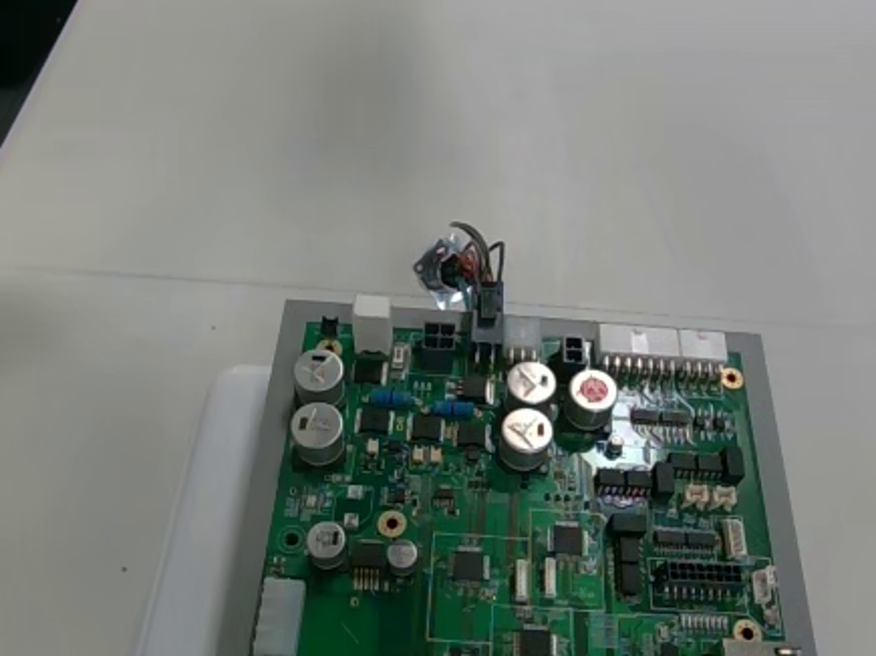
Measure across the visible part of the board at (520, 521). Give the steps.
Physical size ~ 17.1 cm
Edge pixels: (273, 510), (768, 534)
Size in pixels = sqrt((768 - 273)**2 + (534 - 510)**2) = 496 px
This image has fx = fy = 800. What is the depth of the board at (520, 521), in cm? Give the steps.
Depth = focal length * physical size / size in pixels = 800 * 17.1 / 496 = 27.6 cm
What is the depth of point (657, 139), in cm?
61.0
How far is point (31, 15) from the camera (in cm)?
171.6
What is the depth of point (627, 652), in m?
0.252
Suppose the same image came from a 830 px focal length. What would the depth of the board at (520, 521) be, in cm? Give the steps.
Depth = focal length * physical size / size in pixels = 830 * 17.1 / 496 = 28.6 cm
